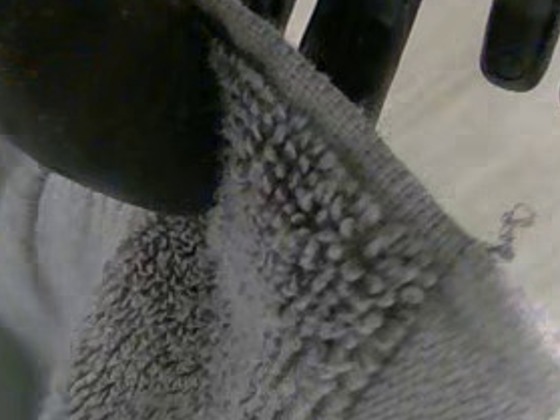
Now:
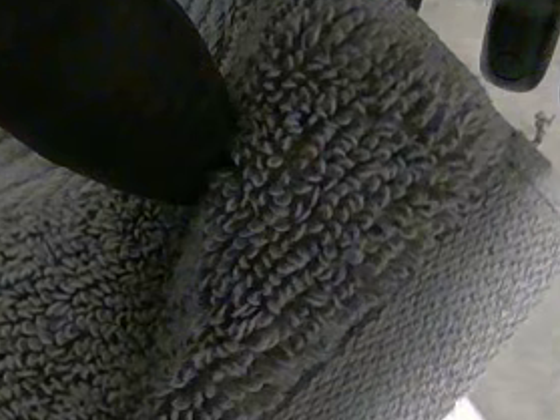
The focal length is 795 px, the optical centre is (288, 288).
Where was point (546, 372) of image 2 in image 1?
out of view
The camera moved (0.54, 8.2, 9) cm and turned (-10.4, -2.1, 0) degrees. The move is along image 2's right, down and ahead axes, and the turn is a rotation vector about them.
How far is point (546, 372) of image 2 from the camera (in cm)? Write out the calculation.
Match in image 1: out of view, so can't triangulate
Estimated depth ~ 51.7 cm
